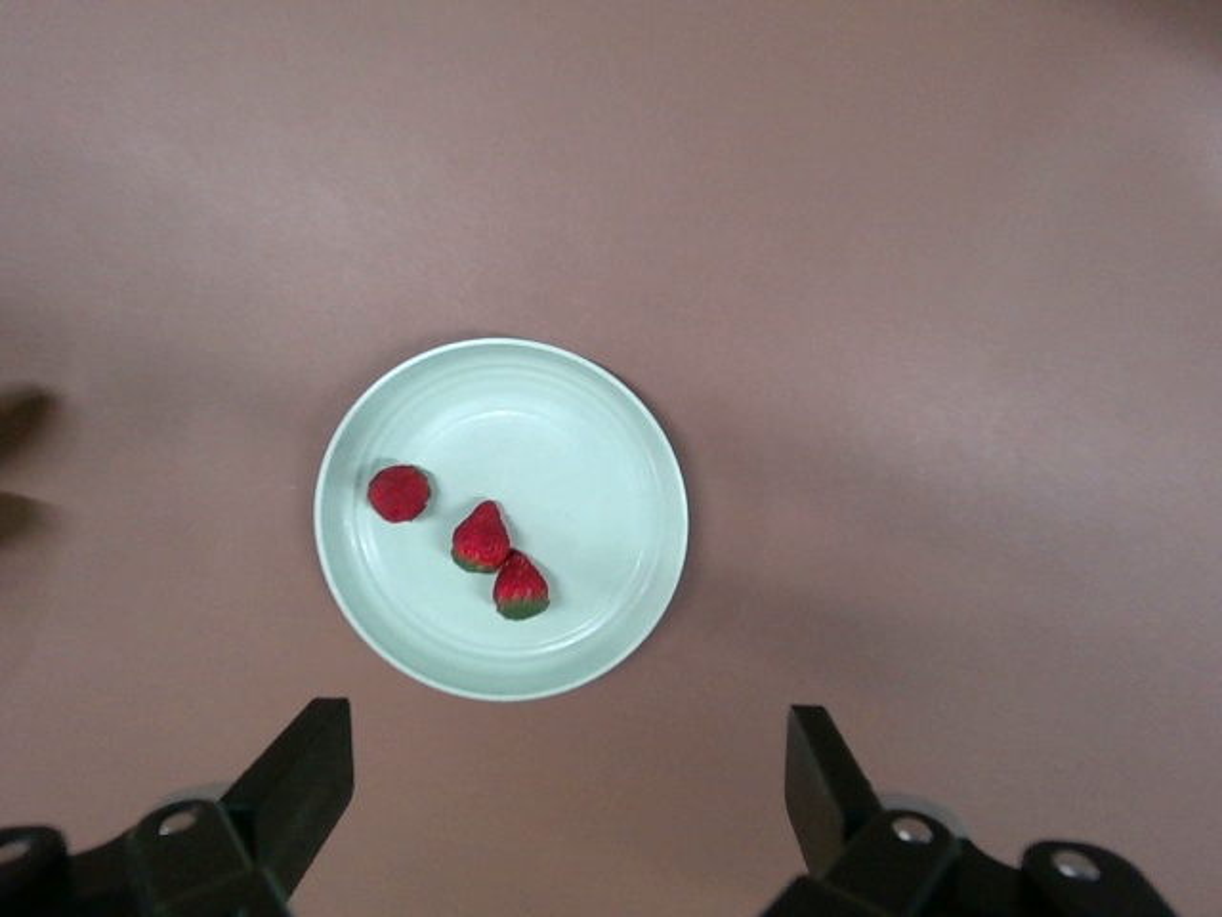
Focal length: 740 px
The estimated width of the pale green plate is twenty centimetres.
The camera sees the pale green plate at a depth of forty centimetres.
